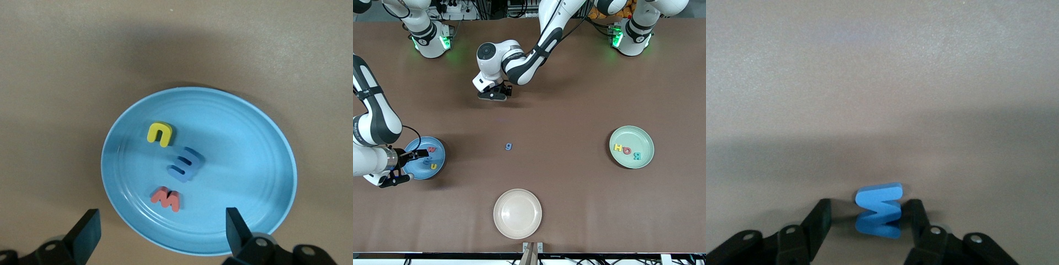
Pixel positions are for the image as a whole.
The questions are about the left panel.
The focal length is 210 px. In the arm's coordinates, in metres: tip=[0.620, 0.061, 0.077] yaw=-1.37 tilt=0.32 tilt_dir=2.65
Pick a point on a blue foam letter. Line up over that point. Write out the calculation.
Blue foam letter: pixel (187, 164)
Going straight down, the gripper lands at: (180, 167)
Offset right in the picture ≈ 0.007 m
Offset up in the picture ≈ 0.004 m
Picture right, in the arm's axes = (cos(yaw), sin(yaw)) = (cos(-1.37), sin(-1.37)) = (0.199, -0.980)
Picture up, in the arm's axes = (-sin(yaw), cos(yaw)) = (0.980, 0.199)
Move = offset right × picture right + offset up × picture up = 0.007 × (0.199, -0.980) + 0.004 × (0.980, 0.199) = (0.005, -0.006) m
Target = tip + move = (0.620, 0.061) + (0.005, -0.006) = (0.625, 0.055) m
Distance to move = √(0.005² + (-0.006)²) = 0.008 m
Lined up before the move (within 0.02 m)? 0.008 < 0.02, so yes
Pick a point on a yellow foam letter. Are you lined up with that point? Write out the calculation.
Yellow foam letter: pixel (160, 127)
Going straight down, the gripper lands at: (180, 167)
Offset right in the picture ≈ -0.020 m
Offset up in the picture ≈ 0.043 m
Picture right, in the arm's axes = (cos(yaw), sin(yaw)) = (cos(-1.37), sin(-1.37)) = (0.199, -0.980)
Picture up, in the arm's axes = (-sin(yaw), cos(yaw)) = (0.980, 0.199)
Move = offset right × picture right + offset up × picture up = -0.020 × (0.199, -0.980) + 0.043 × (0.980, 0.199) = (0.038, 0.028) m
Target = tip + move = (0.620, 0.061) + (0.038, 0.028) = (0.658, 0.089) m
Distance to move = √(0.038² + 0.028²) = 0.047 m
Lined up (within 0.02 m)? 0.047 ≥ 0.02, so no
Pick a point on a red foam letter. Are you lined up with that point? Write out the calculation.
Red foam letter: pixel (166, 197)
Going straight down, the gripper lands at: (180, 167)
Offset right in the picture ≈ -0.017 m
Offset up in the picture ≈ -0.043 m
Picture right, in the arm's axes = (cos(yaw), sin(yaw)) = (cos(-1.37), sin(-1.37)) = (0.199, -0.980)
Picture up, in the arm's axes = (-sin(yaw), cos(yaw)) = (0.980, 0.199)
Move = offset right × picture right + offset up × picture up = -0.017 × (0.199, -0.980) + (-0.043) × (0.980, 0.199) = (-0.046, 0.008) m
Target = tip + move = (0.620, 0.061) + (-0.046, 0.008) = (0.574, 0.069) m
Distance to move = √((-0.046)² + 0.008²) = 0.047 m
Lined up (within 0.02 m)? 0.047 ≥ 0.02, so no
